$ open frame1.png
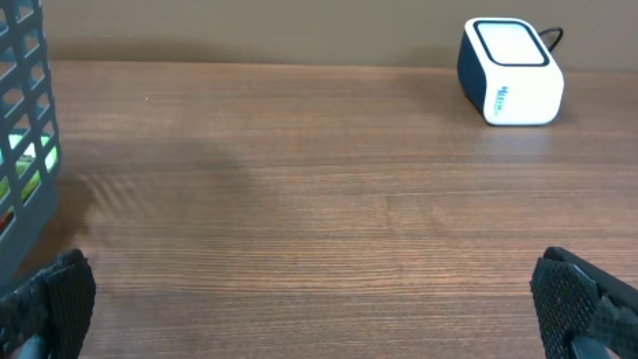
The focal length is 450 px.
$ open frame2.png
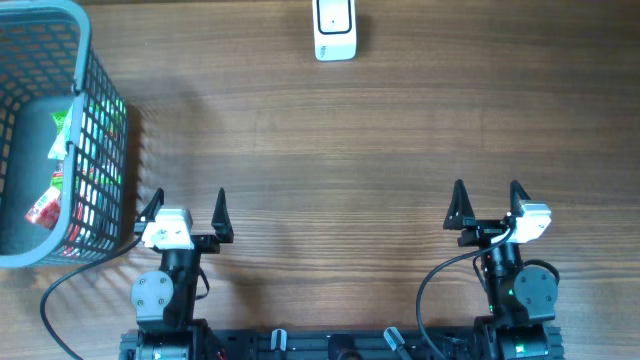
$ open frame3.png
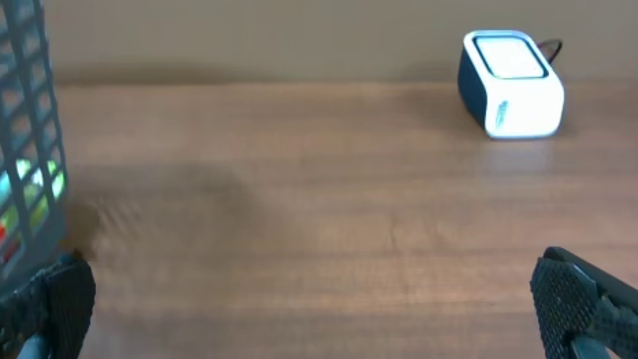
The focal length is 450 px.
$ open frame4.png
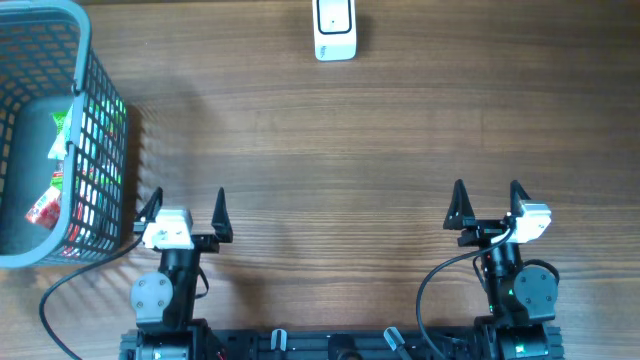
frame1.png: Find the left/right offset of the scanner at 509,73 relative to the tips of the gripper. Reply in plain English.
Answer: In the left-right direction, the scanner at 509,73 is displaced from the claw by 20.9 cm to the right.
